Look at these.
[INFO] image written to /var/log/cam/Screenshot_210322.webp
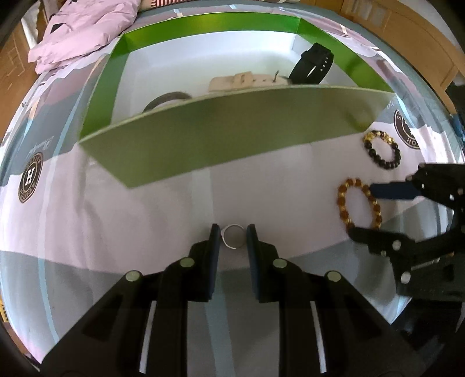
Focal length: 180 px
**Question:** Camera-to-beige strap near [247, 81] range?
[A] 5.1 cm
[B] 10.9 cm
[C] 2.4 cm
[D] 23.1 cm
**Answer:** B

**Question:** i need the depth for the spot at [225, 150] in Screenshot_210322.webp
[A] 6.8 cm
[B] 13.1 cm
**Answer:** B

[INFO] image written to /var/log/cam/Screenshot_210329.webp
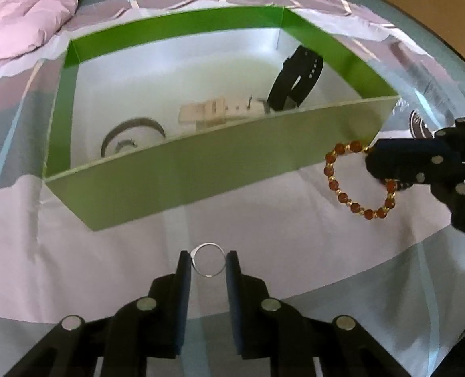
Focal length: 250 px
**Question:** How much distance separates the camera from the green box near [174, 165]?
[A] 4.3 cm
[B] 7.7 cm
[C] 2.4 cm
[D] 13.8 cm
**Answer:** D

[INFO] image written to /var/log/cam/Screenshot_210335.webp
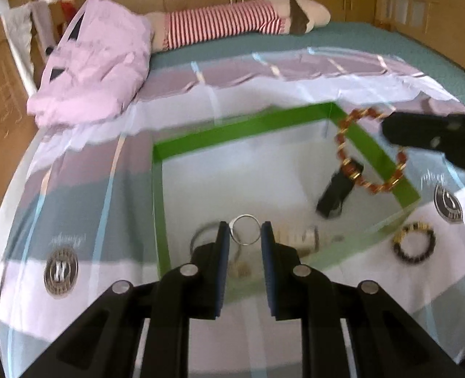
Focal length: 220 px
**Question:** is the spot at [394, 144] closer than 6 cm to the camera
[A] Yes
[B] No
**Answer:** B

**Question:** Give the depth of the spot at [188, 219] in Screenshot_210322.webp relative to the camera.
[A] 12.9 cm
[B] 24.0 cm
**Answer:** A

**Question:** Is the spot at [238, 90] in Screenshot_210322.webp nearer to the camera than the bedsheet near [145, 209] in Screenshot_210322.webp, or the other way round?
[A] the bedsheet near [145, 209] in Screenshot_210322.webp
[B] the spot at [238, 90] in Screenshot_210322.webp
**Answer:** B

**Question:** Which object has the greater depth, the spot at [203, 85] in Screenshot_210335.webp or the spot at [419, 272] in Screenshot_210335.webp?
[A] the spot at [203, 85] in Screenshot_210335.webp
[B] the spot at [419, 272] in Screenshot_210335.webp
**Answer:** A

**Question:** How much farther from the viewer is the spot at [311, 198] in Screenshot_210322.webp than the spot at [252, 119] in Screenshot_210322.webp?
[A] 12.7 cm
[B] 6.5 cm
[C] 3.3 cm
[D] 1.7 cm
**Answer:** C

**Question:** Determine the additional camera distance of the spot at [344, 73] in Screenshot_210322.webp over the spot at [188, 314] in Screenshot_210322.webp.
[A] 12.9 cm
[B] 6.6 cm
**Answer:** B

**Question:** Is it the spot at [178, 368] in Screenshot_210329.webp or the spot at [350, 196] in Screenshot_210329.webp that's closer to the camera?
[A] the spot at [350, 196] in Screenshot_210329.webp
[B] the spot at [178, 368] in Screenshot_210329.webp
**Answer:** B

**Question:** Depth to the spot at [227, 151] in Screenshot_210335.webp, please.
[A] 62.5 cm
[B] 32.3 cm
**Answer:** B

